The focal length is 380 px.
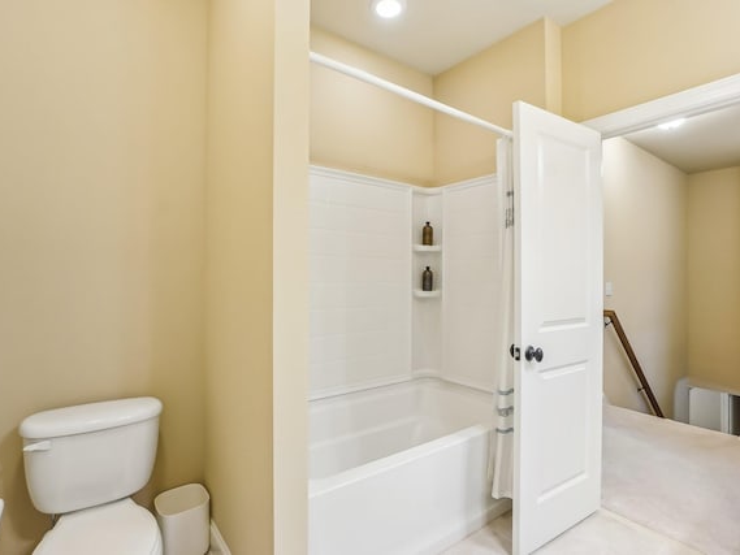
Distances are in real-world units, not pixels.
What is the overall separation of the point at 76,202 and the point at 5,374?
73 centimetres

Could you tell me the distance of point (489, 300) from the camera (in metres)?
2.47

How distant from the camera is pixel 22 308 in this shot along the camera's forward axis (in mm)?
1490

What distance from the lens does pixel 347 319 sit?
245 centimetres

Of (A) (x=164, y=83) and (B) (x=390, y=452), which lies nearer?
(A) (x=164, y=83)

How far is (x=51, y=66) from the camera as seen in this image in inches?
60.9

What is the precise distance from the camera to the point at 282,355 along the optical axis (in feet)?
3.98

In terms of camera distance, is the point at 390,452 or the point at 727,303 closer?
the point at 390,452

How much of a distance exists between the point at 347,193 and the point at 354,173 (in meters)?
0.15

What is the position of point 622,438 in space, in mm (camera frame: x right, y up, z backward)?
(2000, -1278, -3042)

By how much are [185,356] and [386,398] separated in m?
1.33

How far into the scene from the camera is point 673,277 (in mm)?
4739

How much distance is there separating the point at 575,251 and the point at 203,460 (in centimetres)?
217

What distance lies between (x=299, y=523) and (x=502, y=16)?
9.09ft

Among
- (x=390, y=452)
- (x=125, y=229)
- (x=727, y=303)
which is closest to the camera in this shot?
(x=125, y=229)

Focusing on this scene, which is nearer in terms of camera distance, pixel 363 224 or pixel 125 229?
pixel 125 229

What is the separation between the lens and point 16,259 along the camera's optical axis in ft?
4.84

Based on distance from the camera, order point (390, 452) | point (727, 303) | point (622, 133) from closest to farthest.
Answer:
point (622, 133), point (390, 452), point (727, 303)

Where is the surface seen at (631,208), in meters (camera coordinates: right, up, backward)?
(2.70, 0.71, -3.96)

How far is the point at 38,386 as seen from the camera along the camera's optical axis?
1.52 m

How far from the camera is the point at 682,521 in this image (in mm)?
2020

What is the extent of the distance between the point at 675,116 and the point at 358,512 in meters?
2.33

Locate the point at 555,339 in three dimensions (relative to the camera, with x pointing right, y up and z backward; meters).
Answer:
(0.91, -0.30, -1.87)
